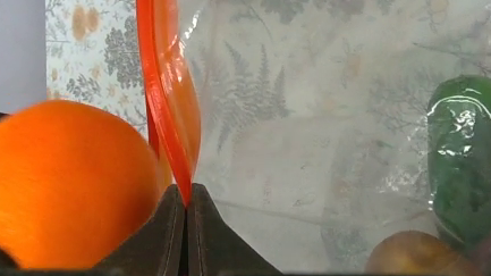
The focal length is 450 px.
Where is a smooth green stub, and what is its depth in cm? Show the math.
Position in the image: (470, 106)
Endpoints: (470, 76), (470, 249)
Size in pixels = 249 - 76 = 173 px
Physical size ≈ 9.5 cm
Distance from the camera = focal length · physical size / size in pixels = 450 · 9.5 / 173 = 24.7 cm
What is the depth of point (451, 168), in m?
0.241
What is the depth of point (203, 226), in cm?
10.3
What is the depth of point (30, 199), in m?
0.129
